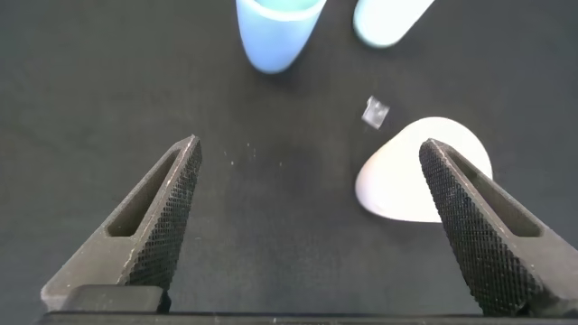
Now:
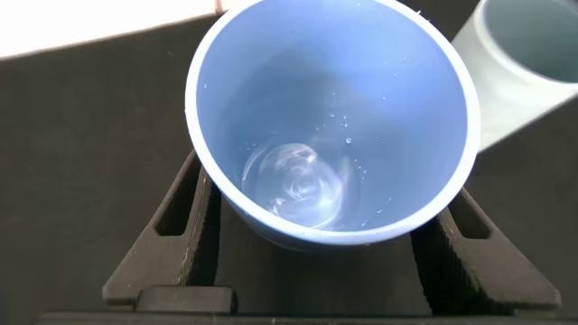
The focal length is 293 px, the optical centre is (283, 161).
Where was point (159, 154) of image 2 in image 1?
[188, 14]
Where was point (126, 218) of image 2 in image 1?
[166, 47]
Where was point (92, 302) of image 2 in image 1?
[145, 89]
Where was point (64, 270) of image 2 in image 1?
[128, 70]
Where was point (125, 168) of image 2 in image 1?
[165, 18]
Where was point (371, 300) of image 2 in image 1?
[308, 114]
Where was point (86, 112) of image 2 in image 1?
out of view
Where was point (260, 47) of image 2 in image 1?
out of view
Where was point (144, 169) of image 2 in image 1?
[178, 21]
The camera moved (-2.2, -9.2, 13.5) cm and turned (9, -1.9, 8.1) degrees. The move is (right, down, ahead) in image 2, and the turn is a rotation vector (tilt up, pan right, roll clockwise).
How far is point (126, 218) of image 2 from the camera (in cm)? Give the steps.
Match in image 1: (166, 47)
Lens distortion: small
Without the rotation = (166, 47) rotated by (-9, 1.9, -8.1) degrees = (171, 114)
Disparity in y = 114 - 218 = -104 px
Pixels from centre = 114 - 161 = -47 px
Depth = (focal length * move down - pixels from centre * move ahead) / disparity = (293 * (-9.2) - (-47) * 13.5) / (-104) = (-2695.6 - (-634.5)) / (-104) = -2061.1 / (-104) = 19.8 cm
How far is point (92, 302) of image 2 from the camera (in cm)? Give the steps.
Match in image 1: (145, 89)
Lens distortion: small
Without the rotation = (145, 89) rotated by (-9, 1.9, -8.1) degrees = (154, 156)
Disparity in y = 156 - 302 = -146 px
Pixels from centre = 156 - 161 = -5 px
Depth = (focal length * move down - pixels from centre * move ahead) / disparity = (293 * (-9.2) - (-5) * 13.5) / (-146) = (-2695.6 - (-67.5)) / (-146) = -2628.1 / (-146) = 18.0 cm
